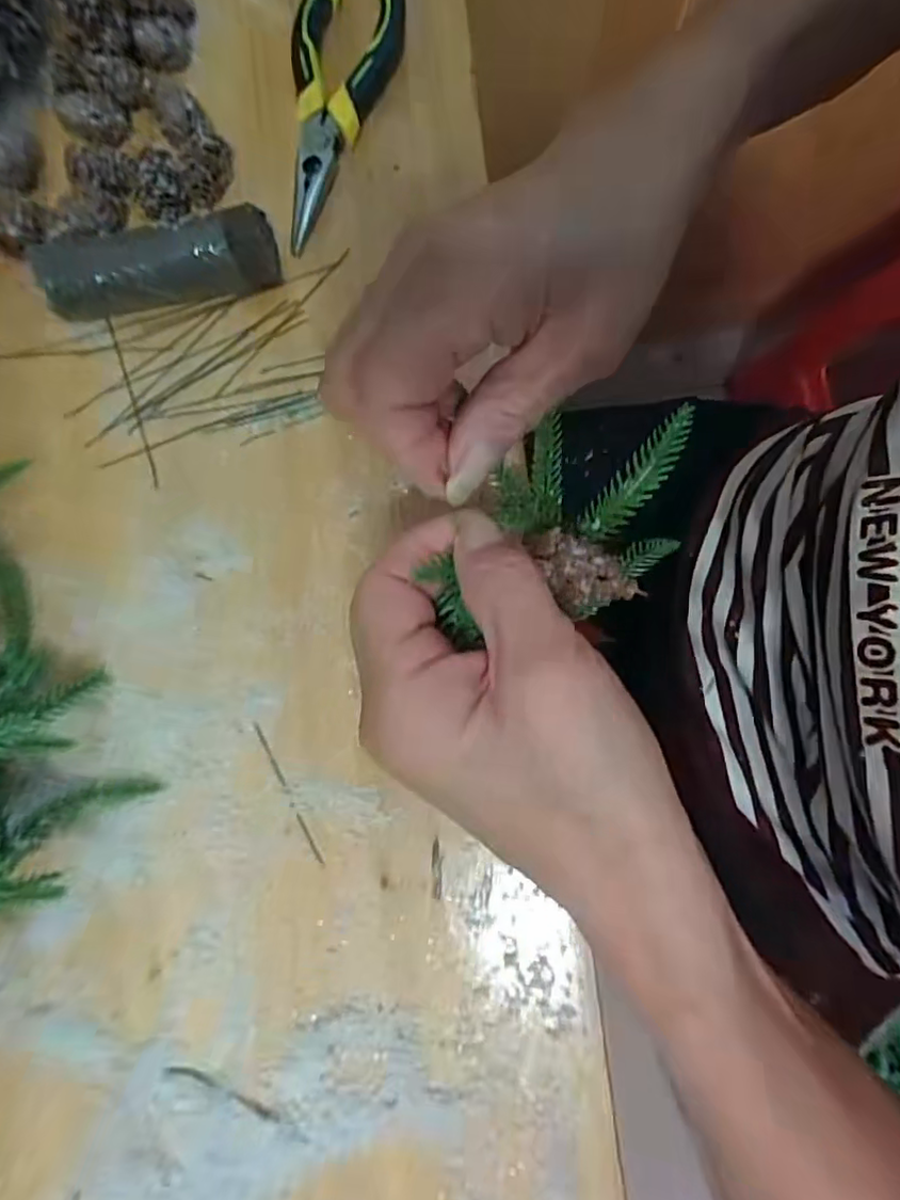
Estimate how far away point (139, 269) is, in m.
0.275
